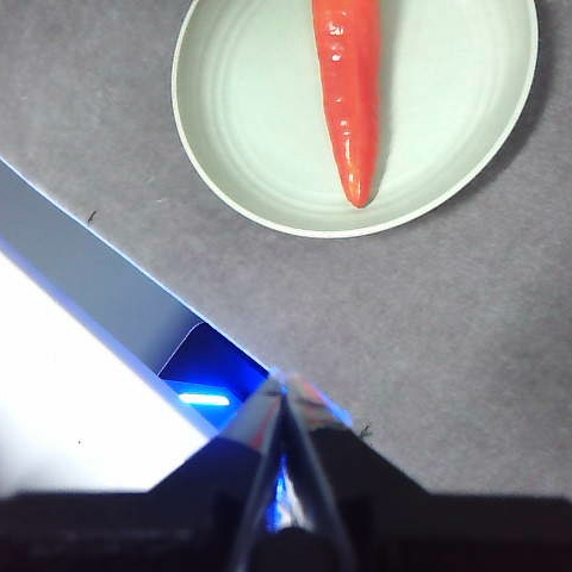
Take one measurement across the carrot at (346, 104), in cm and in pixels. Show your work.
True size ≈ 3.1 cm
Endpoints: (322, 104), (379, 104)
Size in pixels = 379 − 322 = 57 px
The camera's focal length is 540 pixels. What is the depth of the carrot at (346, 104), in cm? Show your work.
Depth = focal length × true size / size in pixels = 540 × 3.1 / 57 = 29.4 cm
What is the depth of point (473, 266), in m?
0.282
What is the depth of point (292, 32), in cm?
32.6
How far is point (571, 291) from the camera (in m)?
0.267
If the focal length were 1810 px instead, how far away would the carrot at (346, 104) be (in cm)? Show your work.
Depth = focal length × true size / size in pixels = 1810 × 3.1 / 57 = 98.4 cm
